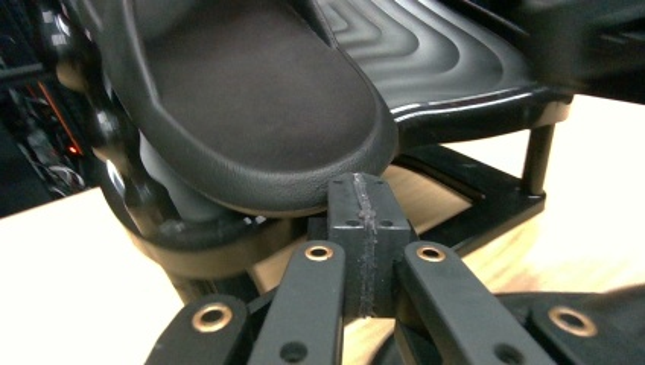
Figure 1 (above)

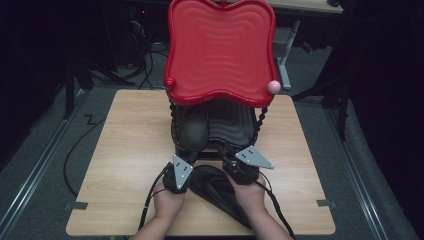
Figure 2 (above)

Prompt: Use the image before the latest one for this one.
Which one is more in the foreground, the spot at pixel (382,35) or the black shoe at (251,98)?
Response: Closer: the black shoe at (251,98)

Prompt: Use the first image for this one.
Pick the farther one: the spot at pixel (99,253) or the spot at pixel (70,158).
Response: The spot at pixel (70,158) is further.

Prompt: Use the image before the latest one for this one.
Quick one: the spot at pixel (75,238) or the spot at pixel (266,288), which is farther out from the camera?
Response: The spot at pixel (75,238) is the more distant one.

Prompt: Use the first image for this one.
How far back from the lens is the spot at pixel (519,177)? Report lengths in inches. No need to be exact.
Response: Estimated at 12 inches.

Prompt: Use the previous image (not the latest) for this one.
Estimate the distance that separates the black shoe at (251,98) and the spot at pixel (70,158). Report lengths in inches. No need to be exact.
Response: About 74 inches apart.

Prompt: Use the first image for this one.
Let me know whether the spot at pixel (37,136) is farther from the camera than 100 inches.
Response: no

